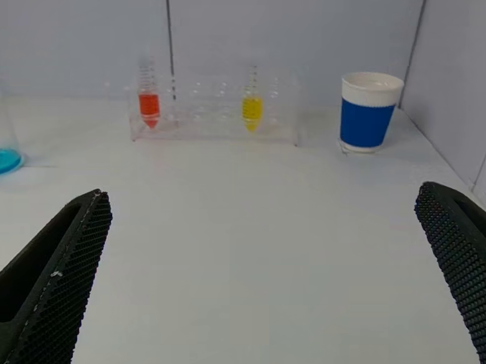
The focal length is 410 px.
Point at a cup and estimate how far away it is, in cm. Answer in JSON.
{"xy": [371, 89], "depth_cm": 49.4}
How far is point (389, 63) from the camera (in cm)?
67.3
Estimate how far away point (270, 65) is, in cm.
68.6
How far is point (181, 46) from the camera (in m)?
0.67
